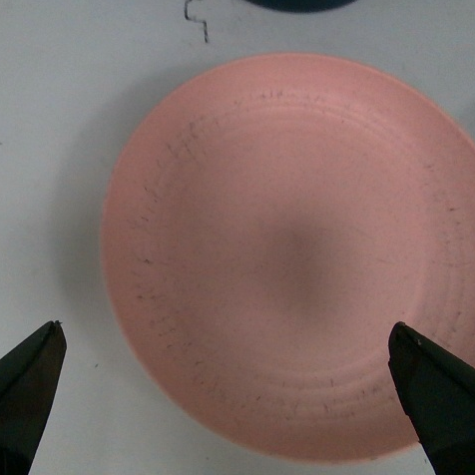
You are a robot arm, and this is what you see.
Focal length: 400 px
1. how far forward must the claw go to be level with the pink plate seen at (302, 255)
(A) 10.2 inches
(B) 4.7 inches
B
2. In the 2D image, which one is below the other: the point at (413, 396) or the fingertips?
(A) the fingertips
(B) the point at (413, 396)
B
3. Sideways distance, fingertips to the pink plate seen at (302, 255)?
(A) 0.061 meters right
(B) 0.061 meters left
A
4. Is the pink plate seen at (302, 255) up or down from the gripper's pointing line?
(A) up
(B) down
B
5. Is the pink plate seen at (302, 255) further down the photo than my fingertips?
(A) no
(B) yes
A
